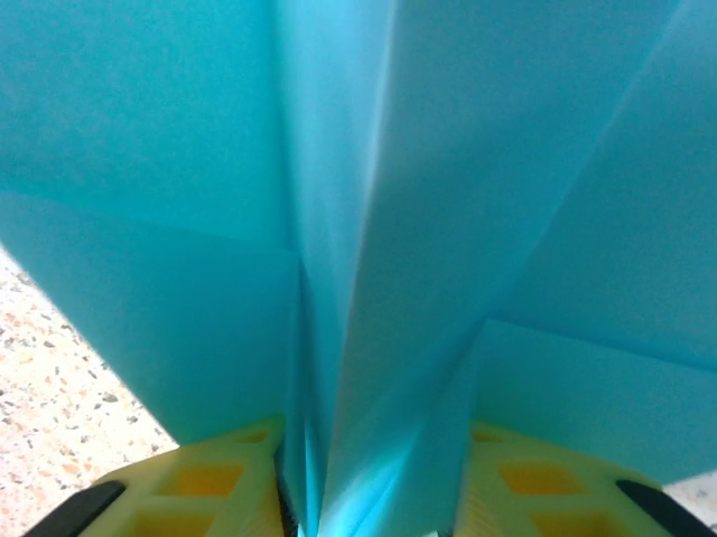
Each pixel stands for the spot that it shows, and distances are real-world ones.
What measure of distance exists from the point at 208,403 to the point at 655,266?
0.08m

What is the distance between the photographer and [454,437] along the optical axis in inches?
3.12

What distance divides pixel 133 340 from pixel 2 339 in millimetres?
74

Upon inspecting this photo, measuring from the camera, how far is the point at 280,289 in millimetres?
80

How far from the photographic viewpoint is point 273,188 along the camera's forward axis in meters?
0.08

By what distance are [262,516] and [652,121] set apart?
8.3 centimetres

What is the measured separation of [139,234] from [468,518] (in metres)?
0.06

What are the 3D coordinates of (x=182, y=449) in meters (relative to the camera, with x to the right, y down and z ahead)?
(-0.030, 0.030, 0.074)

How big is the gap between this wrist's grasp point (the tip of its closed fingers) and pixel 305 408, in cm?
1.6

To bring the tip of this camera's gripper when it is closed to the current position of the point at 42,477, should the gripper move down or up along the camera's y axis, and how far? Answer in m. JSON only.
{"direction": "down", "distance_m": 0.027}

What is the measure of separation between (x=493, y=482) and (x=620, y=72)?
0.06 meters

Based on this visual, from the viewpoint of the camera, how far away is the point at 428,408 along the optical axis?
86 millimetres

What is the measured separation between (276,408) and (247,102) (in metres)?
0.06

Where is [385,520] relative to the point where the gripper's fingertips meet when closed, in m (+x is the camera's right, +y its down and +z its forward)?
(0.004, 0.020, 0.002)

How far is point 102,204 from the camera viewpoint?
7.0 cm

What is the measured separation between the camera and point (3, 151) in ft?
0.21

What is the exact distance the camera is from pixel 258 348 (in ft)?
0.26

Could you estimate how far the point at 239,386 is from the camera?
8.1 centimetres

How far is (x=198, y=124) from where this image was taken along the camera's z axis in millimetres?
76

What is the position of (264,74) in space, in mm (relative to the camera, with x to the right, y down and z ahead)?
(-17, -35, 77)

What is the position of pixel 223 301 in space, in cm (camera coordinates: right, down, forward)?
(-2.4, 0.5, 7.6)

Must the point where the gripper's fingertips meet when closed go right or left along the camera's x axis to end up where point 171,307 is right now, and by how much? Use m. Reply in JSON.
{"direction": "left", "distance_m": 0.032}
